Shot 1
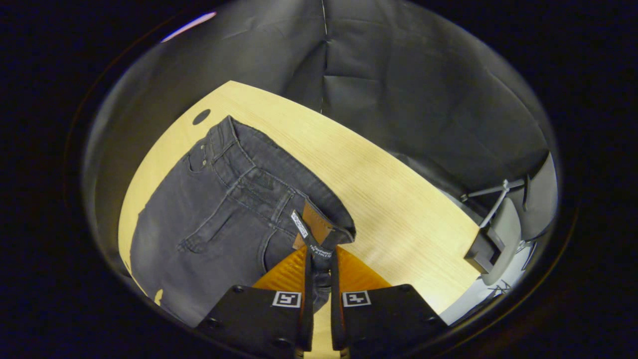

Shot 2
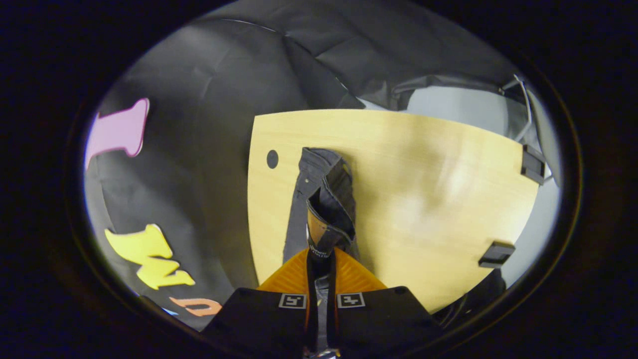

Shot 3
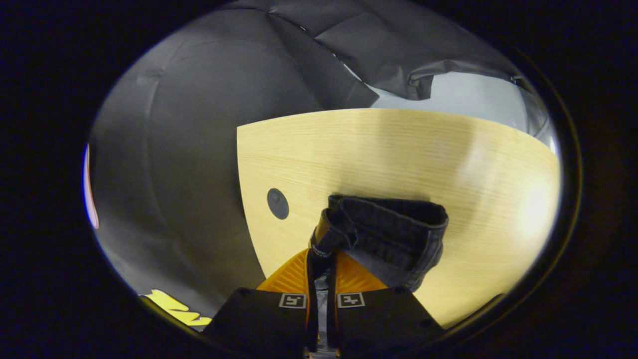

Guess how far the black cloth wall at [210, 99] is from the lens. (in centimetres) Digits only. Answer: 22.2
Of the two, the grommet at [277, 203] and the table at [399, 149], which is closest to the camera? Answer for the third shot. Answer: table
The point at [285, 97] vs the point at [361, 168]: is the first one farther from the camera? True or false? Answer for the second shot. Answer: true
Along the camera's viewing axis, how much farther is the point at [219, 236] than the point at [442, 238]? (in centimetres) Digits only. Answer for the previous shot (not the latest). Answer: 24.3
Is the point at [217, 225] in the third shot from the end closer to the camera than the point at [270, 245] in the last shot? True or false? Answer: true
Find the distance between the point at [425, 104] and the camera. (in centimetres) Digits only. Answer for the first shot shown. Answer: 51.7
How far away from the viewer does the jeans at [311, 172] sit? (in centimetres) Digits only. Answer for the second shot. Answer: 34.8
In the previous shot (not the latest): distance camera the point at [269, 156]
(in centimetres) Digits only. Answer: 44.6
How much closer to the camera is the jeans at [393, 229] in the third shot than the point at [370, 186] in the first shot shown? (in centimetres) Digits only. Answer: 4.6
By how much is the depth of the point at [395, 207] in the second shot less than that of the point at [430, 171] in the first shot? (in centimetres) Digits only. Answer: 67.4
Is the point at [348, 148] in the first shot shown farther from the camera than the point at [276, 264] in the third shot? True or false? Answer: false
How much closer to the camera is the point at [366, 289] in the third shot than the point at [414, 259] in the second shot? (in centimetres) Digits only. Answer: 16.3
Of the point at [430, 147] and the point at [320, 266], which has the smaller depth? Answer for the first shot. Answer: point at [320, 266]
